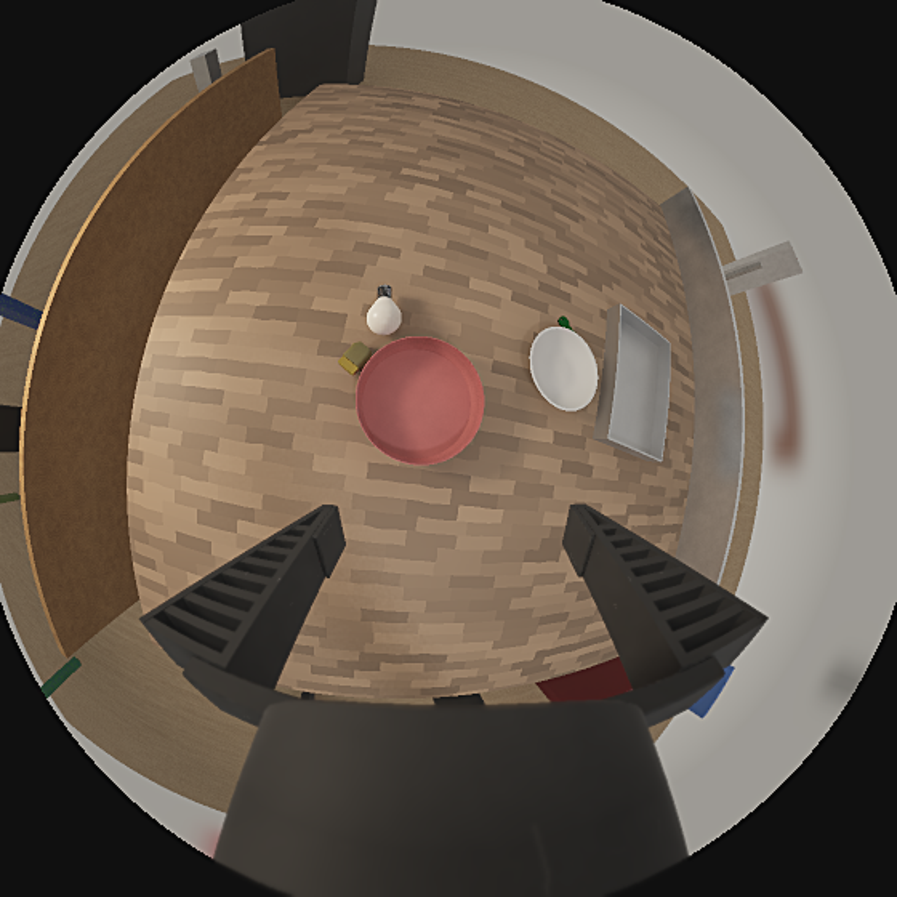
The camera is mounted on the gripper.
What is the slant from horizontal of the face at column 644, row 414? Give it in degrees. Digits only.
0
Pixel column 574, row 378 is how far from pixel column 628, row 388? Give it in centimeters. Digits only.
12
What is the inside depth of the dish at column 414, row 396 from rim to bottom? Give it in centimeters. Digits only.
3
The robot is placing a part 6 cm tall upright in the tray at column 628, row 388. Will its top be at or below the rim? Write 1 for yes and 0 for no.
0
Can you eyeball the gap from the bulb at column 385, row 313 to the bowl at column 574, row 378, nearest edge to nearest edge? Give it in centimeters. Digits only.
16
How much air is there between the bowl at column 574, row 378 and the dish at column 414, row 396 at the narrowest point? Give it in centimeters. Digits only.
7
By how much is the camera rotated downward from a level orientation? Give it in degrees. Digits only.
75
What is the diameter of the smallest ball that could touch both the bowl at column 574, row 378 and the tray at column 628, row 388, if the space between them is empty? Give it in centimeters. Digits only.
3
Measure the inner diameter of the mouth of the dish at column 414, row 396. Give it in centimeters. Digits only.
13
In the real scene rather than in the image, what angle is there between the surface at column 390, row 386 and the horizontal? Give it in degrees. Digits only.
0
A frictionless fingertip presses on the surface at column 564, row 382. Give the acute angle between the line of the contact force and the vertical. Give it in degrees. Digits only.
2
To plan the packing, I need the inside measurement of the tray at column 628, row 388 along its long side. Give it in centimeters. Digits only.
22
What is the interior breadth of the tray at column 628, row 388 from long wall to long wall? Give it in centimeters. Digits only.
14
